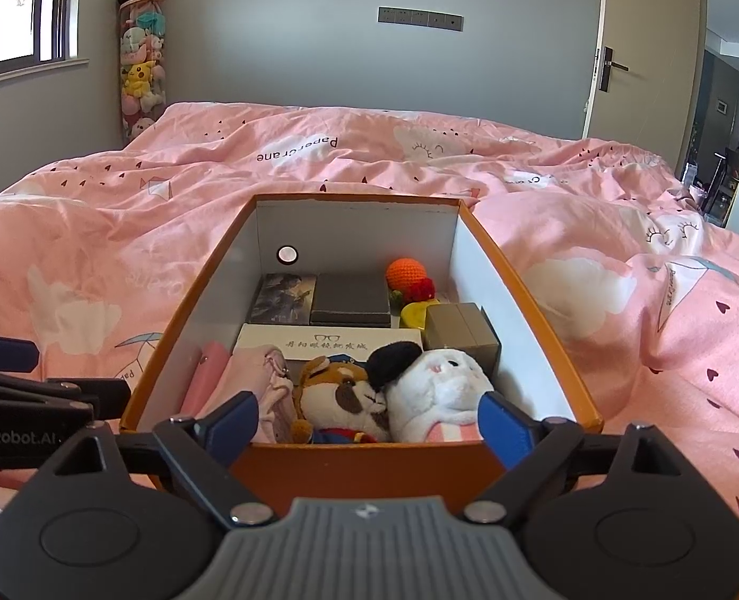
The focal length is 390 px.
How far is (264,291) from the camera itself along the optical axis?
40.3cm

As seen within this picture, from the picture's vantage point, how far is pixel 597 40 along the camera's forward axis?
154.7 cm

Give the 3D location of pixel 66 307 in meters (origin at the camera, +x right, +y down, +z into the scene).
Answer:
(-0.347, 0.007, 0.358)

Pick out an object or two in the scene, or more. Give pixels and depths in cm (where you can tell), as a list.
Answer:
- white glasses case (328, 341)
- grey box (349, 299): 38.3 cm
- white plush rabbit (444, 387): 23.1 cm
- door (635, 52): 149.6 cm
- orange knitted ball (404, 275): 40.7 cm
- olive box (461, 334): 29.9 cm

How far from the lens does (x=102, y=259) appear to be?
435 millimetres

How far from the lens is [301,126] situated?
2.697 ft

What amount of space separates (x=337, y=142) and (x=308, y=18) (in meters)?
1.460

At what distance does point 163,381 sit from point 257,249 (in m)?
0.242

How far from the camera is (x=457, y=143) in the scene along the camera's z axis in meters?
0.979

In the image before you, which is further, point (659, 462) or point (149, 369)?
point (149, 369)

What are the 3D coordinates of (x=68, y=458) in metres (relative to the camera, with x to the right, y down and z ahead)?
(-0.063, 0.033, 0.061)

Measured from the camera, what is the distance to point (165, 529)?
0.048 m

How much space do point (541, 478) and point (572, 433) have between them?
0.076 feet

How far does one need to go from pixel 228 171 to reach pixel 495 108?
1.705 m

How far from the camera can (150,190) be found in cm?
59.1

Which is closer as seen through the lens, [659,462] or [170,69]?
[659,462]

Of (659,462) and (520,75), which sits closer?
(659,462)

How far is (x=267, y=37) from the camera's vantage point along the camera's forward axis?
1714 millimetres
